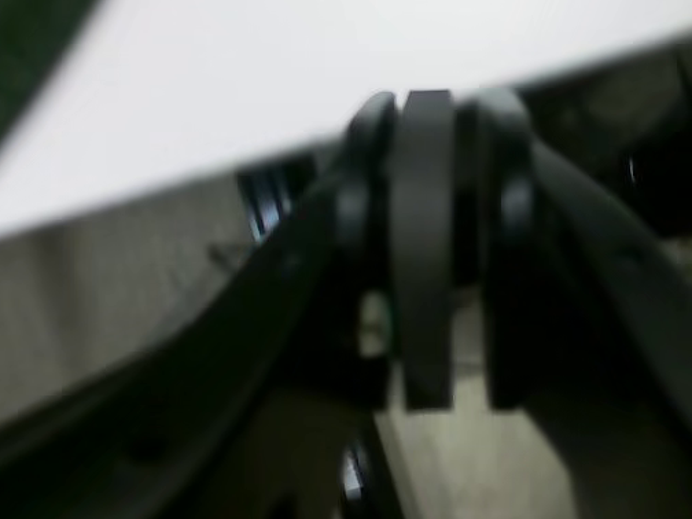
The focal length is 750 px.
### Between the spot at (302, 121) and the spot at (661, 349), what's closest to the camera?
The spot at (661, 349)

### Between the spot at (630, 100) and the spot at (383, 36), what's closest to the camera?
The spot at (383, 36)

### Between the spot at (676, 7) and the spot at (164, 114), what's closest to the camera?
The spot at (676, 7)

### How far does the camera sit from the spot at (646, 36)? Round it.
13 centimetres

